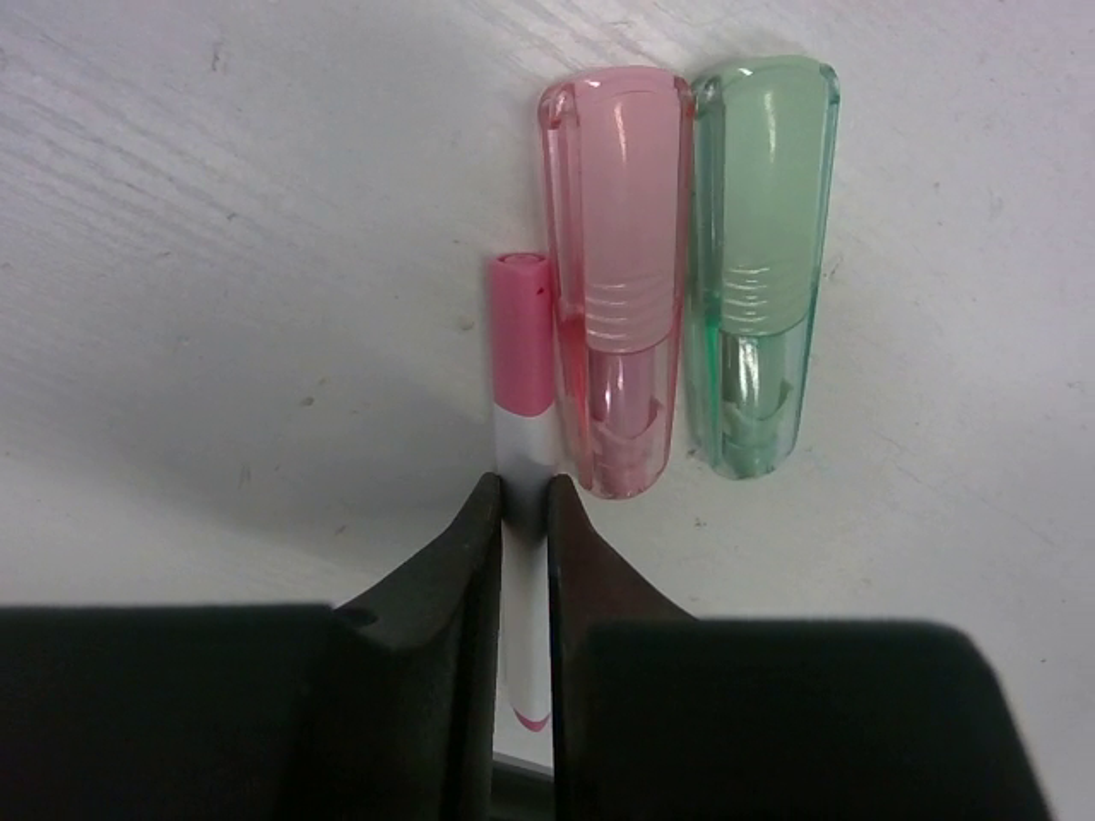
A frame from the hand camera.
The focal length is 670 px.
<question>To spot the green cap at 765,112 near the beginning of an edge-to-edge sweep of the photo, should the sweep begin at the right or left edge?</question>
<answer>Right</answer>
<question>Would you be wrong to say the green cap at 765,112 is in neither the centre nor the left of the picture?</question>
<answer>No</answer>
